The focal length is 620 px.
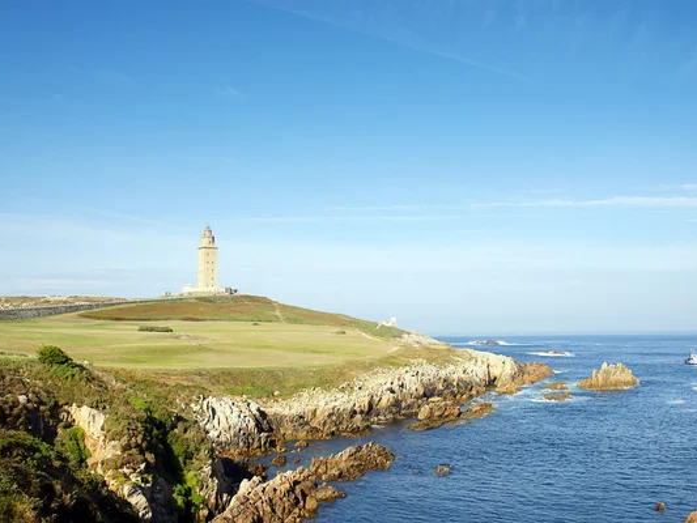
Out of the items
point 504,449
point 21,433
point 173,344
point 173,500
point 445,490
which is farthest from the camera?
point 173,344

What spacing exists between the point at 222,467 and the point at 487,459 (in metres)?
22.4

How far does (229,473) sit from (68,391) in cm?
1376

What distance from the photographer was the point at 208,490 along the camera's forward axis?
36869mm

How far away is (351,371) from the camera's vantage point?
2955 inches

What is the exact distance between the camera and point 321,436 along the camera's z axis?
2308 inches

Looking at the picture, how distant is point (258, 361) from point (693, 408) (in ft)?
178

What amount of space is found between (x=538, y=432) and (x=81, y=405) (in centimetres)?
4521

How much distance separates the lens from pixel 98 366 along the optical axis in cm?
5638

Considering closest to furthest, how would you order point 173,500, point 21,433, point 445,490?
point 21,433 → point 173,500 → point 445,490

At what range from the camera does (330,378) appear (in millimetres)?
70380

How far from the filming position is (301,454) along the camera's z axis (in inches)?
2038

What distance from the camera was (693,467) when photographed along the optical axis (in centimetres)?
4885

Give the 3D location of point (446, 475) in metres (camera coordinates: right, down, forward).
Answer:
(7.51, 16.37, 47.13)

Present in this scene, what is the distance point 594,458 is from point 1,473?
4609 cm

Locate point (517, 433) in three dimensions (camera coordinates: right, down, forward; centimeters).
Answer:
(1710, 1745, 6241)

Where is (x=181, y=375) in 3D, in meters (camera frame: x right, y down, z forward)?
(-16.34, 11.18, 60.21)

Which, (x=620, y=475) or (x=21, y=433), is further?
(x=620, y=475)

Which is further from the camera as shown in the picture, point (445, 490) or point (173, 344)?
point (173, 344)

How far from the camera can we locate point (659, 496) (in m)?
41.9

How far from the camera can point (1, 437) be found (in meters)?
25.5

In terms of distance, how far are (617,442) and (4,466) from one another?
52.8 meters
